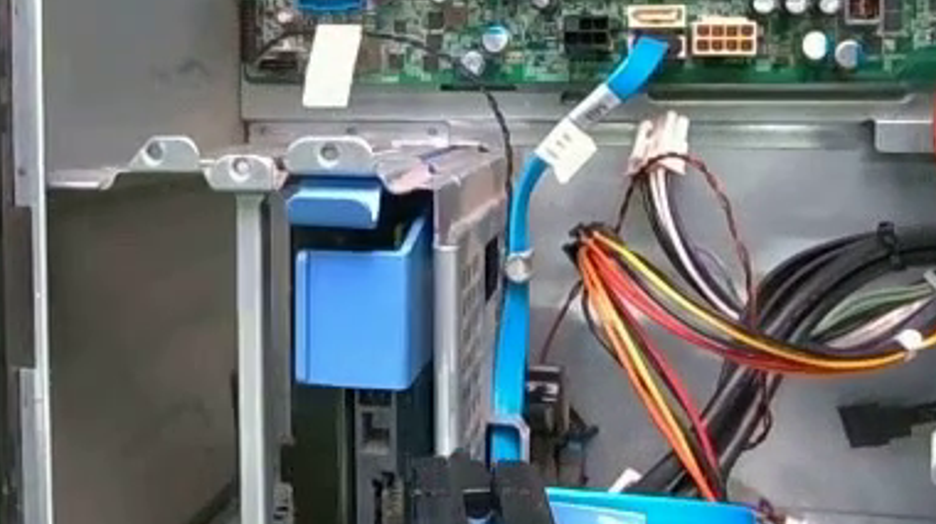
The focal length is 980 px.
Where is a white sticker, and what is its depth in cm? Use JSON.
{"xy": [338, 40], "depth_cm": 27.0}
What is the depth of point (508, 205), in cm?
26.9
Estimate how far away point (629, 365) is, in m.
0.255
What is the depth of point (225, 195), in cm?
33.5
